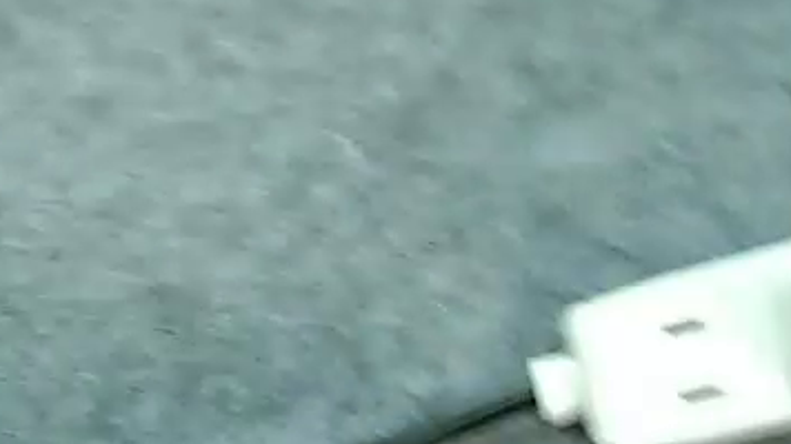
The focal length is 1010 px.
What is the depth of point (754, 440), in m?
0.188
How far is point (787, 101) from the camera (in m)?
0.179
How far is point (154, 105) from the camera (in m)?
0.195
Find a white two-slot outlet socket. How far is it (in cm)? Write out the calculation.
Location: (716, 349)
Edge pixels: (695, 269), (740, 441)
Span in pixels = sqrt((740 - 695)**2 + (441 - 269)**2) = 178 px
Actual span ~ 3.0 cm
Depth = focal length * actual span / span in pixels = 1010 * 3.0 / 178 = 17.0 cm
